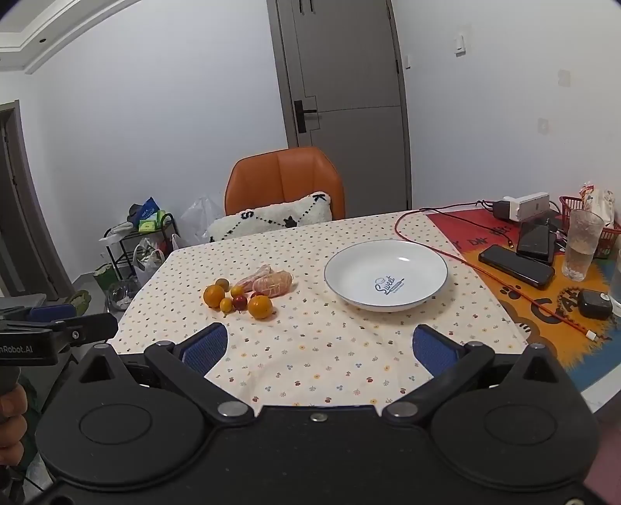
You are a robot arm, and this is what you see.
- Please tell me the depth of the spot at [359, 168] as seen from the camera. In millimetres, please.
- 2062 millimetres from the camera.
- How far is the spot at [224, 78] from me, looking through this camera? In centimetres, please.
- Its depth is about 168.3 centimetres.
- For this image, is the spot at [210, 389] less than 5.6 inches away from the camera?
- yes
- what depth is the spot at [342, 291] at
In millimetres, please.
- Around 472 millimetres.
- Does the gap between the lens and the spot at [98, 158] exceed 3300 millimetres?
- no
